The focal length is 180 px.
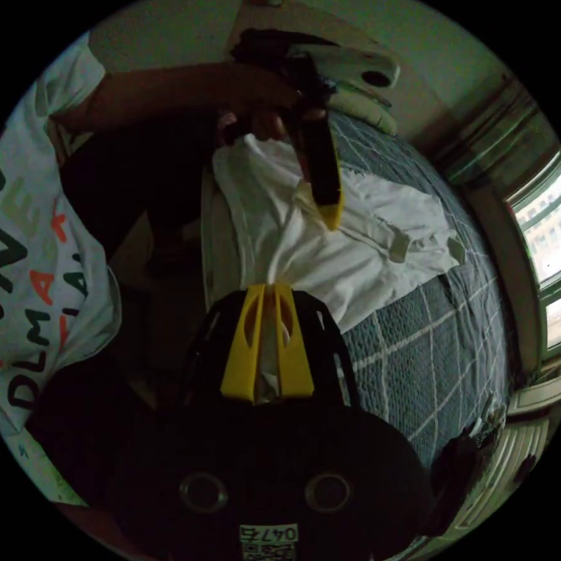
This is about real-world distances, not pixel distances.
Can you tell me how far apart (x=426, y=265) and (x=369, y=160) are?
1.378 ft

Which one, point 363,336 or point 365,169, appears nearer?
point 363,336

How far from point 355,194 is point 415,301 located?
0.946ft

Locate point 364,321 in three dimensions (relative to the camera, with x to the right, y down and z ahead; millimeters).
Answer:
(144, 69, 278)

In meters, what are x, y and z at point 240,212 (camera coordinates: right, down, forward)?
(-0.064, -0.109, 0.268)

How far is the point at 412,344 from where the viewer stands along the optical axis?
304mm

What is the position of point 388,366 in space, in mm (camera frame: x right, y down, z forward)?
(201, 155, 267)

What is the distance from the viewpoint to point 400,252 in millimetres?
327

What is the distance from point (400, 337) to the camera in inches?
11.56

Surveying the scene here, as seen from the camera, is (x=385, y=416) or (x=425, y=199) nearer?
(x=385, y=416)

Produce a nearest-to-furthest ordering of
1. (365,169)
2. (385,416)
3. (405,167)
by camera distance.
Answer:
(385,416)
(365,169)
(405,167)

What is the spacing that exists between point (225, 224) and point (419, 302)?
0.457m

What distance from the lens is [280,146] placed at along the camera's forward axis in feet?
0.979

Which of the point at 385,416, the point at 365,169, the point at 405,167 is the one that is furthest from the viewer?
the point at 405,167

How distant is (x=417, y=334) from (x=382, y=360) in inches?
5.31

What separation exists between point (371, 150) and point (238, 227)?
726mm

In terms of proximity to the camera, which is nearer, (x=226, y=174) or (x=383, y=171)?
(x=226, y=174)

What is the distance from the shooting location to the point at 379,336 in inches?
10.92

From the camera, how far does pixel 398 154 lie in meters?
0.761

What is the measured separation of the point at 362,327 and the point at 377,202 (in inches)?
13.03

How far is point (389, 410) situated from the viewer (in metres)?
0.241

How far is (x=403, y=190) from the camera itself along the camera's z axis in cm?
49.4

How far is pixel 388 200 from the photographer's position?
16.91 inches
